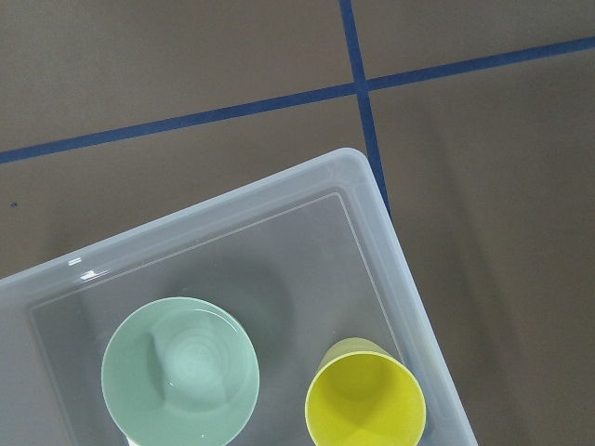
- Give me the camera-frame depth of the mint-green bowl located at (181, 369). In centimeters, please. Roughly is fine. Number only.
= 36
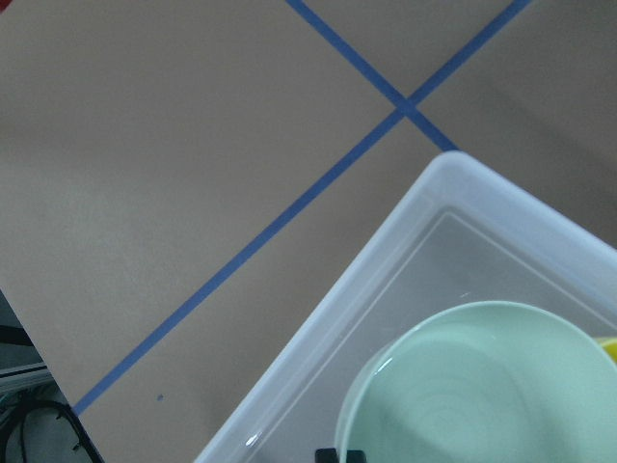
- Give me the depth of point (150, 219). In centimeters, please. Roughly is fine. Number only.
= 41
